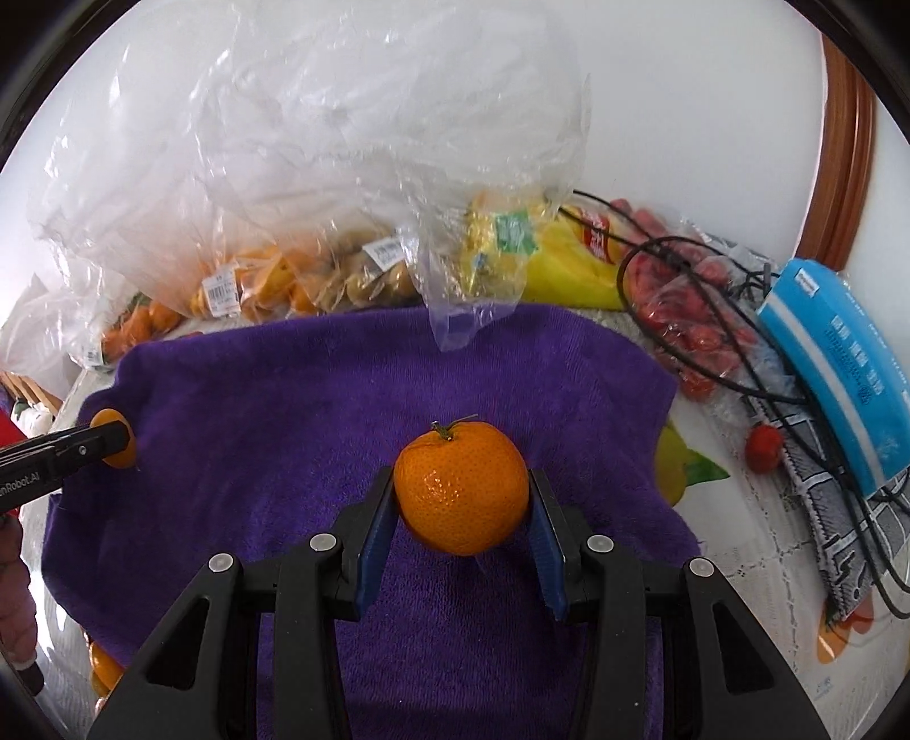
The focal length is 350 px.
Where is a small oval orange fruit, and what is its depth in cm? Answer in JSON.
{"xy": [459, 479], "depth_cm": 9.6}
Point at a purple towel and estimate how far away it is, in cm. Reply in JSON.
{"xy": [270, 427], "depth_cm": 18.0}
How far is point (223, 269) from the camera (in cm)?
22.8
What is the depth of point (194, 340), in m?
0.192
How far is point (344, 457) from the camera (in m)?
0.166
